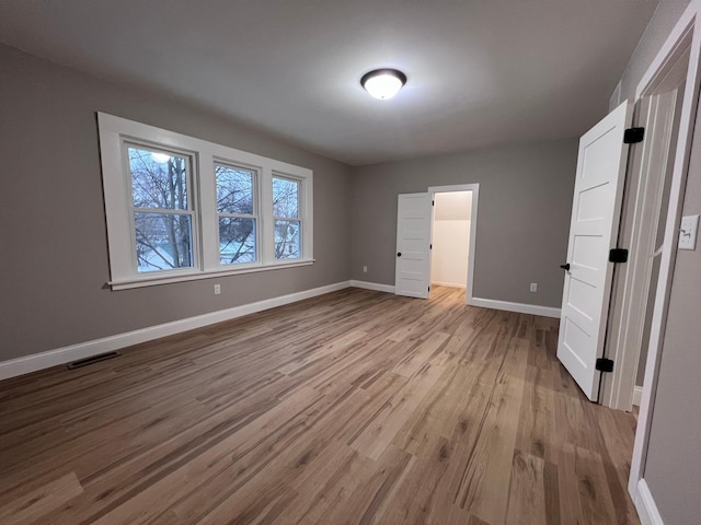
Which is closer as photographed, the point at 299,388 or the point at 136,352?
the point at 299,388

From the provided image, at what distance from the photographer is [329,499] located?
1.22 meters

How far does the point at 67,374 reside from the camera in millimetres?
2223

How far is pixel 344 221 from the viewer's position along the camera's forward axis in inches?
220

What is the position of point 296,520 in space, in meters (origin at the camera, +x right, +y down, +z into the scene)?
(-0.22, 1.07, 1.13)

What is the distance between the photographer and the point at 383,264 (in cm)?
547

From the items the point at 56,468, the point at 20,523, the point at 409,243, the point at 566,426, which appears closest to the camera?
the point at 20,523

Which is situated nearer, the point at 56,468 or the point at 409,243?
the point at 56,468

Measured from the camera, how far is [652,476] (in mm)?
1112

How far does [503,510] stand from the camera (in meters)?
1.18

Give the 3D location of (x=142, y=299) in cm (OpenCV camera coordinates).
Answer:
(-214, 38, 282)

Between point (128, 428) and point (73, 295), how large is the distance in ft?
4.94

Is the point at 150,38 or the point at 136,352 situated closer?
the point at 150,38

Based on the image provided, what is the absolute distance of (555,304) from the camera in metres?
3.92

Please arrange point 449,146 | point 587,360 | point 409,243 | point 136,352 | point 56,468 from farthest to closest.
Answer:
1. point 409,243
2. point 449,146
3. point 136,352
4. point 587,360
5. point 56,468

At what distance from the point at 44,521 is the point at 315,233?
4.18 metres

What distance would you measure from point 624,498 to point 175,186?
419cm

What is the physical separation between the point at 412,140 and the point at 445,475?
12.7 feet

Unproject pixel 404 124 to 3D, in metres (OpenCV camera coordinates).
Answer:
(0.66, -1.69, 3.34)

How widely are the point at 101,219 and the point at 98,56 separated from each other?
4.30 ft

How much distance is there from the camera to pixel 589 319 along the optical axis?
204 cm

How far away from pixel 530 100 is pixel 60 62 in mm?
4164

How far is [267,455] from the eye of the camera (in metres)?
1.46
